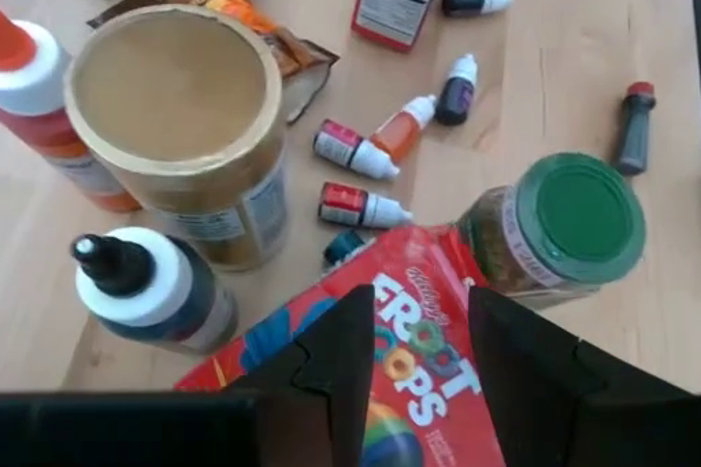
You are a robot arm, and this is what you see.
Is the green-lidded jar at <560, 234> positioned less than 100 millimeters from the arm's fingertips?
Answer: Yes
